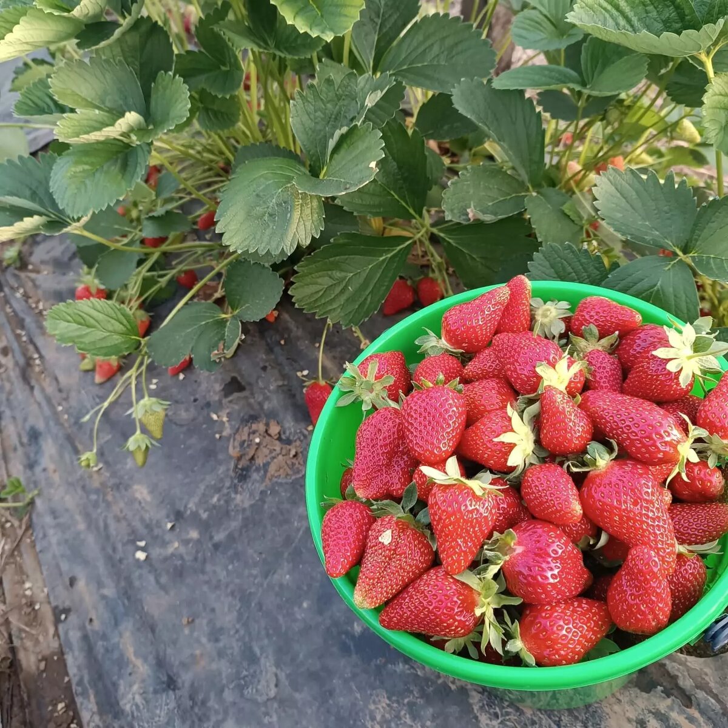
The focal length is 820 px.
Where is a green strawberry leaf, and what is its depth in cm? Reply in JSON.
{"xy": [349, 276], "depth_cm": 48.2}
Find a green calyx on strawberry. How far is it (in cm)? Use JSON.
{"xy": [364, 388], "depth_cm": 37.1}
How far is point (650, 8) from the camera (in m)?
0.379
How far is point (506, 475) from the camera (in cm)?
34.2
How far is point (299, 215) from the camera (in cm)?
41.1
